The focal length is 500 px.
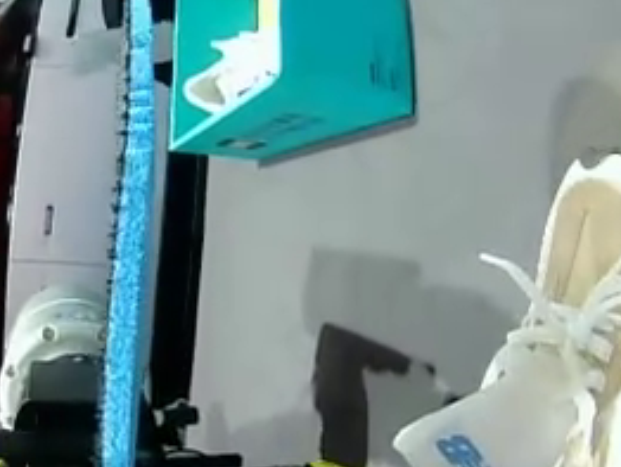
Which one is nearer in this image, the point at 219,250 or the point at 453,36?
the point at 453,36

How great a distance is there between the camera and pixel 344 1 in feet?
1.355

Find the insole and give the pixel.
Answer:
[126,240]

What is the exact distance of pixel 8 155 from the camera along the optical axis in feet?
7.317

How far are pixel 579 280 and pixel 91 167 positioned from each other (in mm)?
2536

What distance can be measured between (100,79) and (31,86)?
369mm

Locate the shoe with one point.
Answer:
(607, 337)

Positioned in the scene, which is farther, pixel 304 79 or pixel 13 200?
pixel 13 200

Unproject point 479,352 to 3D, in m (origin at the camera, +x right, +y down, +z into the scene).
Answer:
(0.133, 0.083, 0.360)

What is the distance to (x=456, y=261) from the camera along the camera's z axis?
1.293 feet

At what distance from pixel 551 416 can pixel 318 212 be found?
1.423ft

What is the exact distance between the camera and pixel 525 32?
0.331 meters

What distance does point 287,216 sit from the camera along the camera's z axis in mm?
669

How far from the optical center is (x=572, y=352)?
0.202m

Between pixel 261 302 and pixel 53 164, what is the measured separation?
2.057 m

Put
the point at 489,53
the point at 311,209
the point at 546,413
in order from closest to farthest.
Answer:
the point at 546,413 → the point at 489,53 → the point at 311,209

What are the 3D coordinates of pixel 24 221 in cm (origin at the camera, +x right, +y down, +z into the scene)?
(-142.6, -8.5, 224.6)

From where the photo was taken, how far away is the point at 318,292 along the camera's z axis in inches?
22.98

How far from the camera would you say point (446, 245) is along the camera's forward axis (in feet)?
1.335
